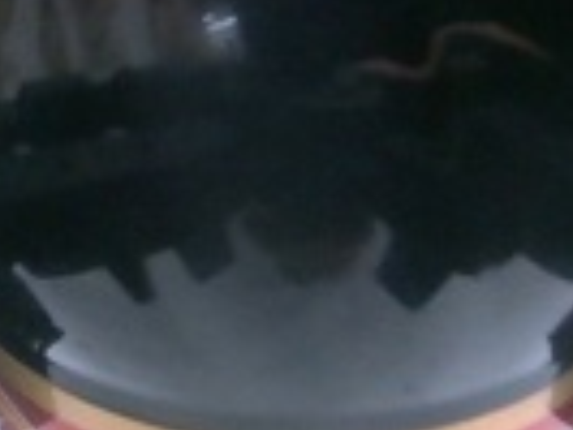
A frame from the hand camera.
2 centimeters — is the spot at <463, 19> closer than that to the camera? True or false?
Answer:
False
please estimate depth for the spot at <476, 247>
Answer in cm.
Answer:
The camera is 5.8 centimeters from the spot at <476, 247>.
Quick one: depth of the spot at <277, 380> in cm?
Answer:
The camera is 6.2 centimeters from the spot at <277, 380>.
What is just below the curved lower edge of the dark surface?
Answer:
A tan, curved band runs just below it.
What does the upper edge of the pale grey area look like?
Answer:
It is jagged, with uneven notches and points.
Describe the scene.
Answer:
A blurry close-up shows a dark, glossy surface with a curved lower edge. A pale grey, jagged-edged shape, likely a reflection, spreads across its lower part. A tan band and bits of red show along the bottom.
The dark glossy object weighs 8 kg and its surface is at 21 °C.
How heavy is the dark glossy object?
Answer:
The dark glossy object weighs 8 kg.
